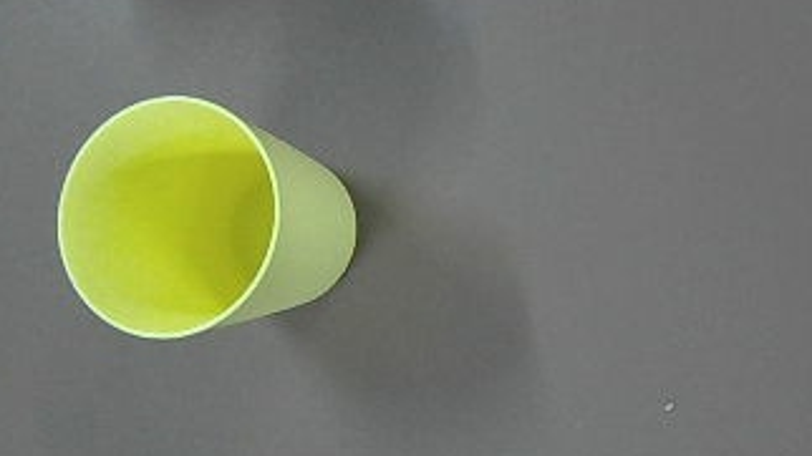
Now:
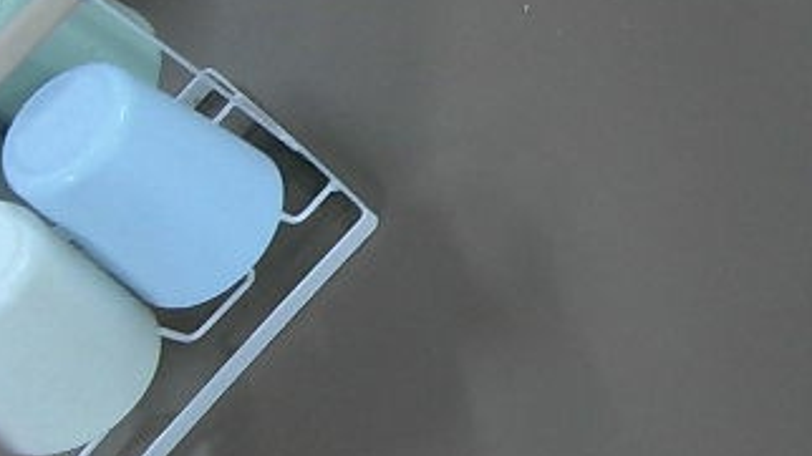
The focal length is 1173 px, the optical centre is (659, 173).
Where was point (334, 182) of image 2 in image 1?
out of view
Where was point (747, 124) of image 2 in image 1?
out of view
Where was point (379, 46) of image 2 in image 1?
out of view
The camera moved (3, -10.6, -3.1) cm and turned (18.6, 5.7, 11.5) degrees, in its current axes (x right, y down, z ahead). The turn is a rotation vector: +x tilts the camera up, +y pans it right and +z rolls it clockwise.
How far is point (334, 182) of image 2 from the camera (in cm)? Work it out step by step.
Match in image 1: out of view, so can't triangulate
Depth ≈ 54.5 cm
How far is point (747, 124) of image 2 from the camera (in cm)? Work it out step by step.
Match in image 1: out of view, so can't triangulate
Depth ≈ 53.5 cm
